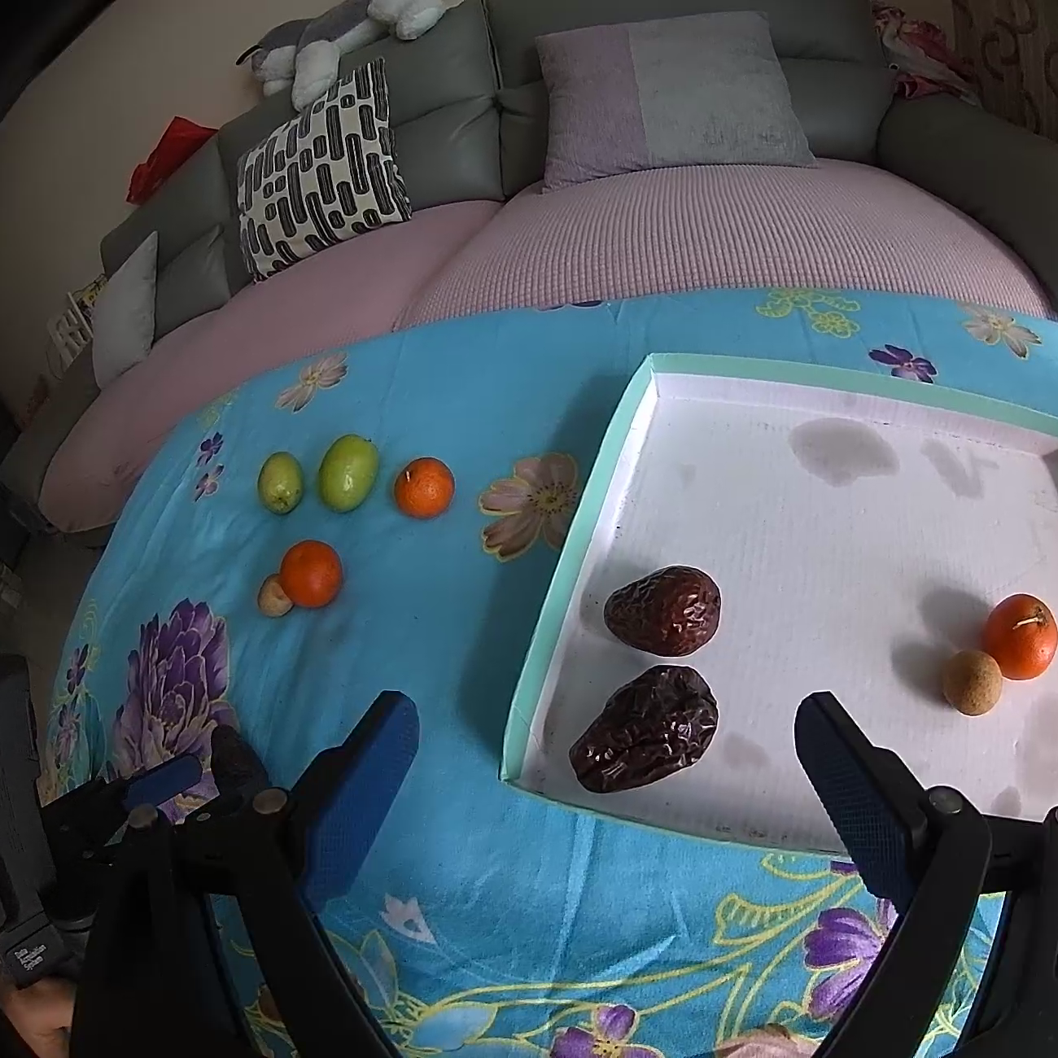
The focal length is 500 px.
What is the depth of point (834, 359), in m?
0.280
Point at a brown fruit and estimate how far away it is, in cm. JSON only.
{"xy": [666, 615], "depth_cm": 17.8}
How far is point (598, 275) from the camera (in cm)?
40.8
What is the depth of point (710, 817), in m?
0.163
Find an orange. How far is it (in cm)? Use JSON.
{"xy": [309, 567], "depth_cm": 24.0}
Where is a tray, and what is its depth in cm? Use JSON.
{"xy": [860, 516], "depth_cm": 21.5}
